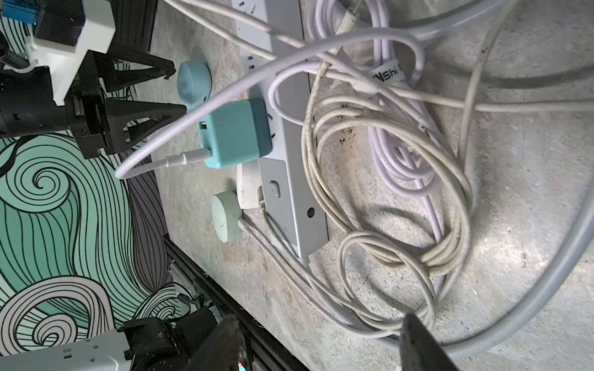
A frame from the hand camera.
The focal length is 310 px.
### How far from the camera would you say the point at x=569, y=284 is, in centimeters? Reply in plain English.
Measured from the camera, the point at x=569, y=284 is 13.5 cm away.

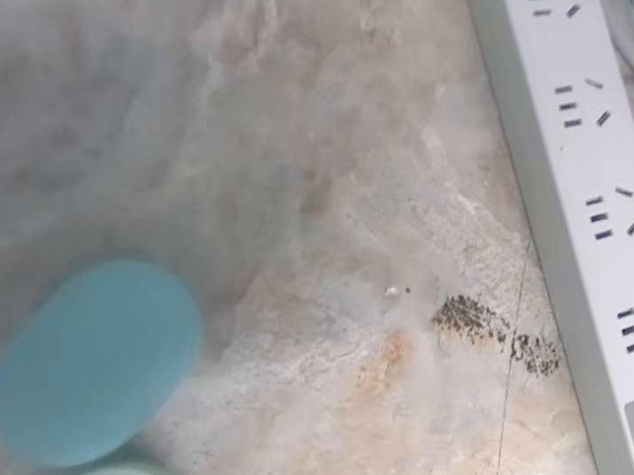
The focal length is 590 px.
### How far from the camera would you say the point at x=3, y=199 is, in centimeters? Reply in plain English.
Measured from the camera, the point at x=3, y=199 is 23.1 cm away.

